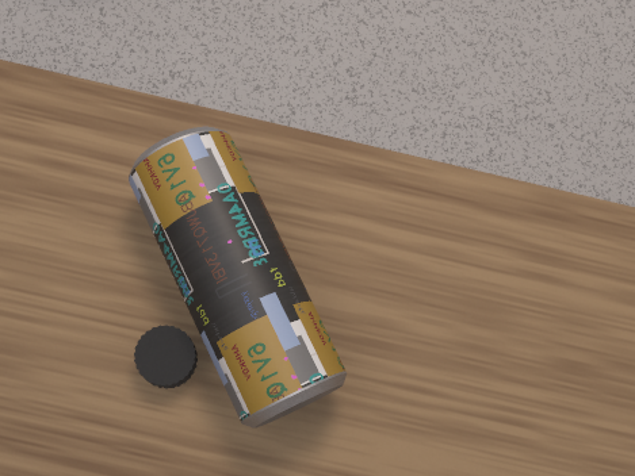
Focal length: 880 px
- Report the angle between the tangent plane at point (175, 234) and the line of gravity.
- 46°
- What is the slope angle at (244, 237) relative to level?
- 20°
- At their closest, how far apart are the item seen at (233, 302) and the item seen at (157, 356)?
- 7 millimeters
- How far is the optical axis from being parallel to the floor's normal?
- 16°
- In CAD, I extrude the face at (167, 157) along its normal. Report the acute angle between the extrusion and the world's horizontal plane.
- 75°
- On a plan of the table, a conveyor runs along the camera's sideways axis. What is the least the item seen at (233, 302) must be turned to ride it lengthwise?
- 64°
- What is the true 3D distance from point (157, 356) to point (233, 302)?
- 55 millimeters
